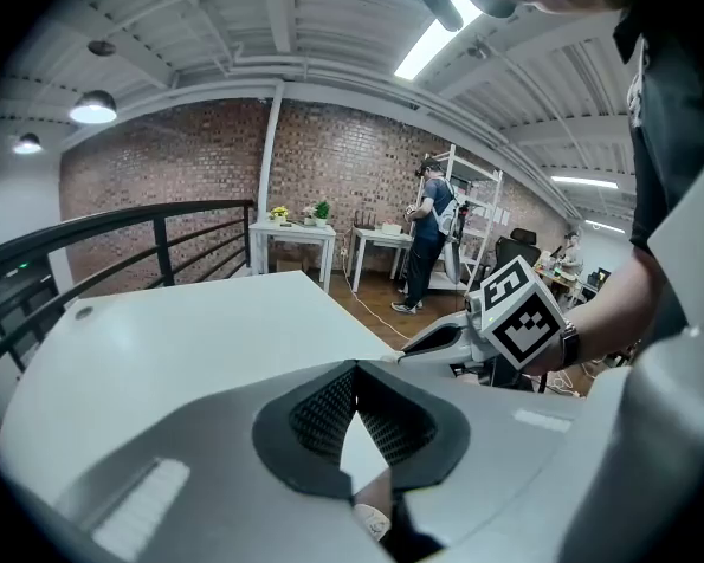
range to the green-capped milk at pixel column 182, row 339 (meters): not found
lens-to-person at pixel column 428, row 239 distance (meters): 1.59
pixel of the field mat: no field mat visible
